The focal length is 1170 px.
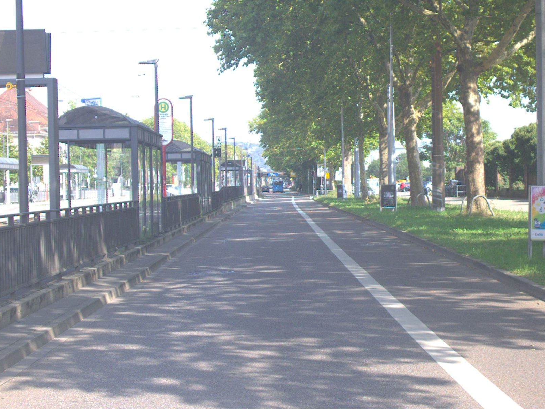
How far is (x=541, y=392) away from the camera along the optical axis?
27.2ft

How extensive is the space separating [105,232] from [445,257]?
6.28 metres

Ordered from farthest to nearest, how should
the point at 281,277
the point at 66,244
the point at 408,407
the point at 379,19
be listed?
the point at 379,19 > the point at 281,277 > the point at 66,244 > the point at 408,407

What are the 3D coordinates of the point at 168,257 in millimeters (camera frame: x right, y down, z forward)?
(-2033, 1035, 22842)

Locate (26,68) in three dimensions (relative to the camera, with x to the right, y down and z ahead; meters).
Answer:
(-3.45, -1.89, 16.40)

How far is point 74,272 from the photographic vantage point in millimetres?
16623

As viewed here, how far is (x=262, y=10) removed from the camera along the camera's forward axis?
121ft

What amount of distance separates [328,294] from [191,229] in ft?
62.4

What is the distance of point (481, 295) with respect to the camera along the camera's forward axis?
1483 centimetres

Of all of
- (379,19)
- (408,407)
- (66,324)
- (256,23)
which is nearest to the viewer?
(408,407)

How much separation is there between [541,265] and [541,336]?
608 centimetres

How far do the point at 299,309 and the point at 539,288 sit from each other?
333 cm

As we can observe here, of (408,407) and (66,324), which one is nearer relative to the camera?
(408,407)

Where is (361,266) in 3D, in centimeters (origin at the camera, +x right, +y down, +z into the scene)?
(151, 105, 1974)

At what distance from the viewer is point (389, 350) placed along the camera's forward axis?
34.5ft

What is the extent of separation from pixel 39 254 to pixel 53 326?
7.36 feet

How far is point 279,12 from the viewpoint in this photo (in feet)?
119

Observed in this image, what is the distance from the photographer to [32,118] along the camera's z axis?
14.5m

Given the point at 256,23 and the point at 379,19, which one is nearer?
the point at 256,23

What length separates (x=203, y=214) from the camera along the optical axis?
41.0 meters

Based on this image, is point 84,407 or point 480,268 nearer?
point 84,407

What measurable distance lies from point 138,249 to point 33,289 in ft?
26.1

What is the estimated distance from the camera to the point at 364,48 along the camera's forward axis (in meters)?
55.1
